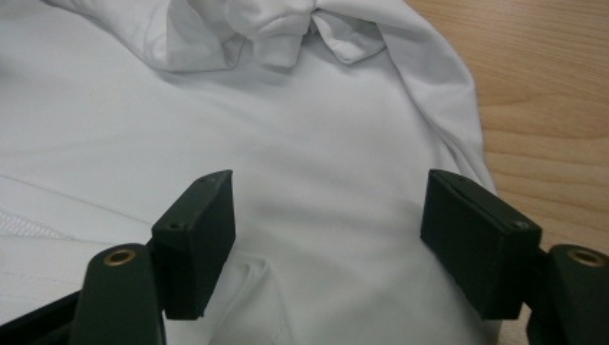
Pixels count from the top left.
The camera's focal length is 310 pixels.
[request] Estimate how far from the lens the point at (x=352, y=283) is. I need it in centimetres. Answer in JSON.
[reply] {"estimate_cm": 9.9}
[request] If I'm looking through this camera, how far away is the point at (x=244, y=232)? I need it in centimetres. Answer in JSON.
[reply] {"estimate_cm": 11.1}
[request] Which is at less depth: the point at (x=466, y=117) or the point at (x=203, y=329)? Answer in JSON.
[reply] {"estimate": "point at (x=203, y=329)"}
[request] between the point at (x=501, y=138) and the point at (x=388, y=68) which is further from camera
Answer in JSON.
[reply] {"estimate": "point at (x=388, y=68)"}
[request] Camera-to-point at (x=586, y=217) range? I need it in centimetres. Answer in JSON.
[reply] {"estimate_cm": 10.5}
[request] How long would a straight line from the point at (x=501, y=138) to the point at (x=388, y=68) be? I need it in centimetres. Answer in JSON.
[reply] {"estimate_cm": 5.9}
